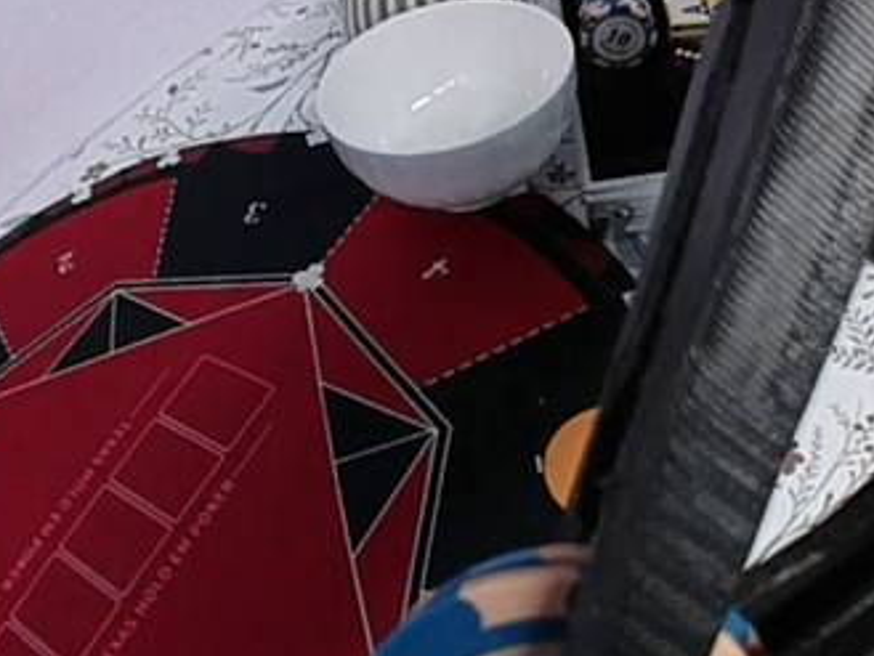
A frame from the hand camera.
| the white bowl width, estimated | 11.6 cm. |
| the white bowl depth estimate | 42.5 cm. |
